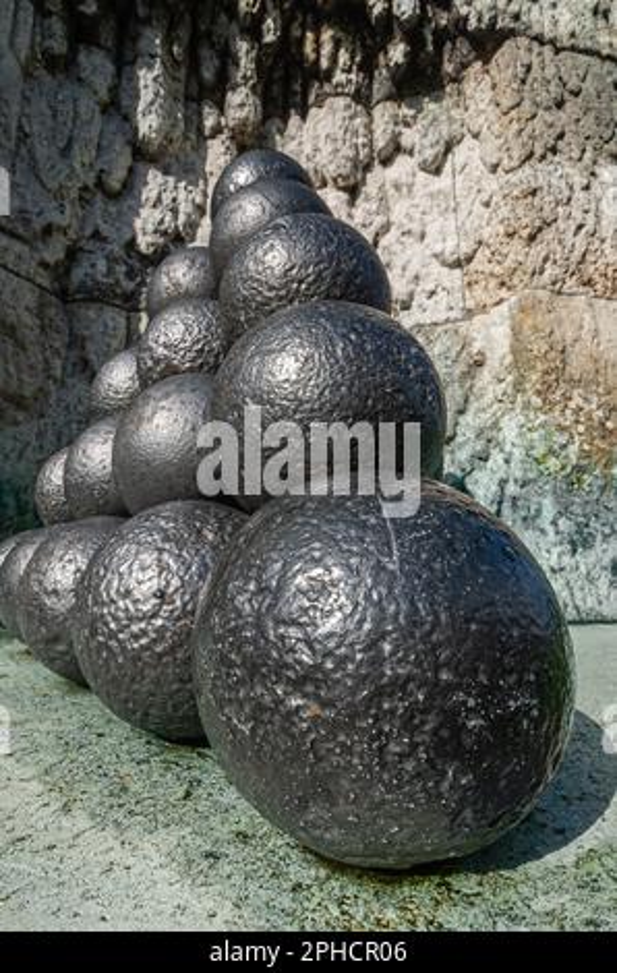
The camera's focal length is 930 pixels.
the black cannonball at <386, 675> width, estimated: 20.0 cm
measured depth of the black cannonball at <386, 675>: 46.1 cm
